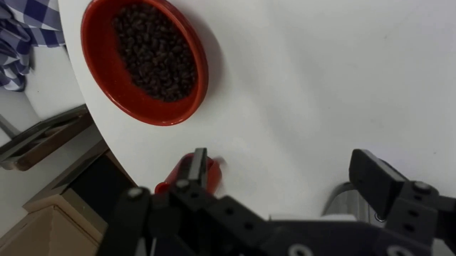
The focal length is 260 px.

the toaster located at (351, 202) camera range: 0.354 m
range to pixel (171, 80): 0.342 m
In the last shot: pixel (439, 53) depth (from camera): 0.248 m
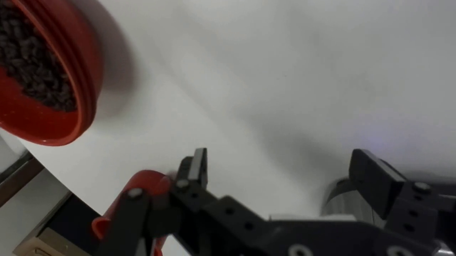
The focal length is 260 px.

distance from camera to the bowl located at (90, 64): 0.213 m
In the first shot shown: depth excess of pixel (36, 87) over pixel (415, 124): 0.642 m
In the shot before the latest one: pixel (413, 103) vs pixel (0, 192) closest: pixel (413, 103)
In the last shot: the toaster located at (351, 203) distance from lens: 0.237 m
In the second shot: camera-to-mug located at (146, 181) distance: 0.328 m
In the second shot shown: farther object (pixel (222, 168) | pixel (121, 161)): pixel (121, 161)
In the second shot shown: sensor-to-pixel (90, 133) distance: 0.337 m
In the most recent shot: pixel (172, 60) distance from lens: 0.232 m
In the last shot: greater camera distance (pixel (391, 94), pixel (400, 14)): pixel (391, 94)
